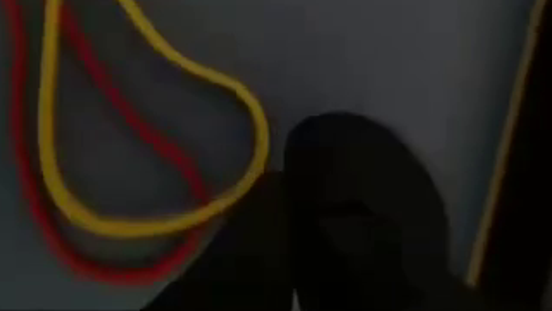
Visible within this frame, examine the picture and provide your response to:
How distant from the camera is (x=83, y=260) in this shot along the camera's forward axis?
118 mm

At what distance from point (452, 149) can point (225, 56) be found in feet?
0.197

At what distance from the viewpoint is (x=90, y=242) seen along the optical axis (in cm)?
11.8

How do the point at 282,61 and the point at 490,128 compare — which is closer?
the point at 282,61

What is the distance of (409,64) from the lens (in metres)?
0.125

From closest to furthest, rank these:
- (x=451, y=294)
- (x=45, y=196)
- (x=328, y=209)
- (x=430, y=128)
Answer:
(x=451, y=294) → (x=328, y=209) → (x=45, y=196) → (x=430, y=128)

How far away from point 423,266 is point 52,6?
72 mm

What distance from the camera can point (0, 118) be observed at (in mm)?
104

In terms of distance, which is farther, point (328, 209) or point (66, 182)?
point (66, 182)

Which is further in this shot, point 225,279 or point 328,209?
point 328,209

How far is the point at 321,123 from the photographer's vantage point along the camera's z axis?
0.396 ft

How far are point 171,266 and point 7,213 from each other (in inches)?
1.40

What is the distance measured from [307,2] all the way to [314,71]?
0.015 meters

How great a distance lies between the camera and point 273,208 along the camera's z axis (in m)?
0.089

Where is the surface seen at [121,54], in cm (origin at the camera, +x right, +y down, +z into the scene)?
(-3.0, -2.0, 10.6)

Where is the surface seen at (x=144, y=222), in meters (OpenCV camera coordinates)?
(-0.027, 0.013, 0.115)

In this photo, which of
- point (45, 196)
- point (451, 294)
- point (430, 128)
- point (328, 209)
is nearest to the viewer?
point (451, 294)

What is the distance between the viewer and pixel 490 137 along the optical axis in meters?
0.138

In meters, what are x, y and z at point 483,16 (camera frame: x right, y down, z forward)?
(0.046, -0.031, 0.127)

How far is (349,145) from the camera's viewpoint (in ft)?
0.374

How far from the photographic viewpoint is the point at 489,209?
0.144 meters

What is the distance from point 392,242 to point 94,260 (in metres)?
0.069

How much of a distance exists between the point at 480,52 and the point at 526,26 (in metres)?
0.013
